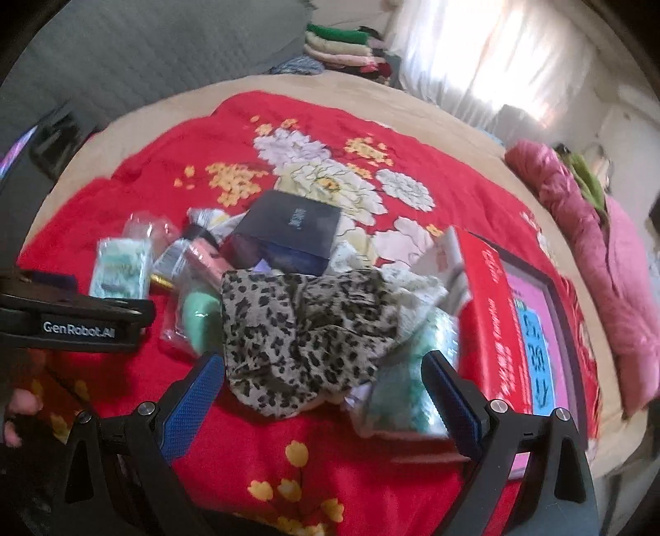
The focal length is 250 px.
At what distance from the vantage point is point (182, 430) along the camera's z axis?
67 mm

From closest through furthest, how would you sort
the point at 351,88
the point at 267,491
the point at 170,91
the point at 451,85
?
the point at 267,491, the point at 170,91, the point at 351,88, the point at 451,85

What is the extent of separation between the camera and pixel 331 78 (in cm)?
103.6

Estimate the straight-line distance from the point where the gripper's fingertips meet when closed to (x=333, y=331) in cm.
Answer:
1.2

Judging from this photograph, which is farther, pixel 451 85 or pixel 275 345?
pixel 451 85

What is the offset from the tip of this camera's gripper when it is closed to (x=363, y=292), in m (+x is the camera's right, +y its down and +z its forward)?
(0.021, -0.030, 0.014)

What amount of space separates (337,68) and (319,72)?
1.154 feet

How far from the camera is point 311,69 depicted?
1.059 metres

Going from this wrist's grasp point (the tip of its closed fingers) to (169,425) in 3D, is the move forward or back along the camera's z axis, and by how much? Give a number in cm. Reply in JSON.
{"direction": "back", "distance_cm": 6.9}

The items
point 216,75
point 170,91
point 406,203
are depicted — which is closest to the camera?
point 406,203

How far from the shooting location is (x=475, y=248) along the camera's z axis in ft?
0.610

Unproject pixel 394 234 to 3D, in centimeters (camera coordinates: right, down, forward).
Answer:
(8.6, -5.8, 30.1)

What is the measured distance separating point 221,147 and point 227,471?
424 mm

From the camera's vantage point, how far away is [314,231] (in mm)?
191

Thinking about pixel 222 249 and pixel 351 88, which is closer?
pixel 222 249

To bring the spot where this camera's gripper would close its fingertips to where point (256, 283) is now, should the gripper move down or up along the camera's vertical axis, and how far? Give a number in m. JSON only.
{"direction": "up", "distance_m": 0.036}

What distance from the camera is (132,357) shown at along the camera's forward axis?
0.473ft

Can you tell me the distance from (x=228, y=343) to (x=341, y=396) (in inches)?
2.91

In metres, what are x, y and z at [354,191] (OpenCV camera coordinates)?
(0.043, -0.129, 0.347)

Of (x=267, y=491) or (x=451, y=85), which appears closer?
(x=267, y=491)

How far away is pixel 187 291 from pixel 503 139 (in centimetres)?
325.0

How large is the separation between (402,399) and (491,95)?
3032mm

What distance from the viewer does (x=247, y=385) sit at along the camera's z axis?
0.440ft

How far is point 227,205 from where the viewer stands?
26.9 centimetres

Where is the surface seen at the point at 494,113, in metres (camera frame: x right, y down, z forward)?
(1.815, -1.810, 1.819)

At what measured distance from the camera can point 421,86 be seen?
72.23 inches

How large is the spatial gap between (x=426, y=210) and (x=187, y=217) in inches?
13.22
